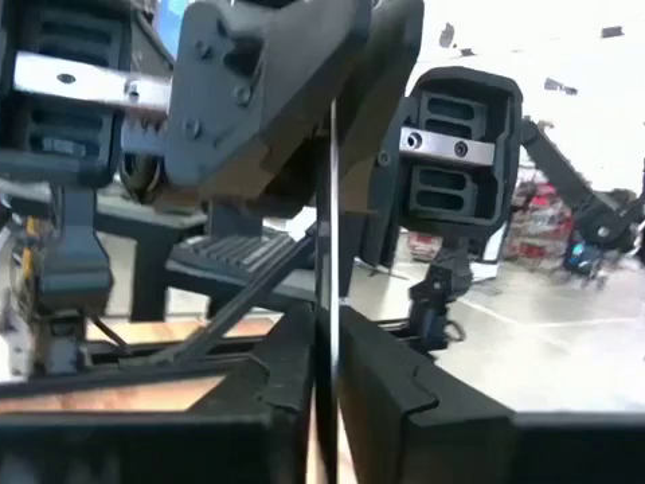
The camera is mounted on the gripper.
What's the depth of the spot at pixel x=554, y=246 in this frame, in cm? 522.3 centimeters
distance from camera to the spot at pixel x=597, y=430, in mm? 37 millimeters
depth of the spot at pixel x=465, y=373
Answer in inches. 104.2 inches
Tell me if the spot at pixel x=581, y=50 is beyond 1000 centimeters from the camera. no
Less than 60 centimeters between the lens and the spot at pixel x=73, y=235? yes
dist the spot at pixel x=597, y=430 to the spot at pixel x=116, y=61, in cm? 15.7 centimeters
